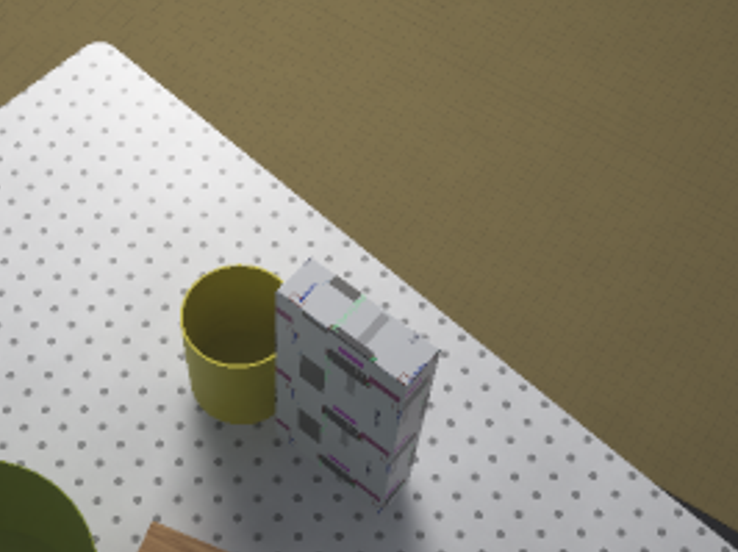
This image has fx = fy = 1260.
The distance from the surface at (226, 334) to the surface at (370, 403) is 0.200 meters.
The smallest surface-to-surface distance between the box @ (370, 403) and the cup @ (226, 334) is 0.007 meters.
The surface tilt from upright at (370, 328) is 90°.
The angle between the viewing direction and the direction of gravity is 31°.
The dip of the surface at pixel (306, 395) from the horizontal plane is 90°.
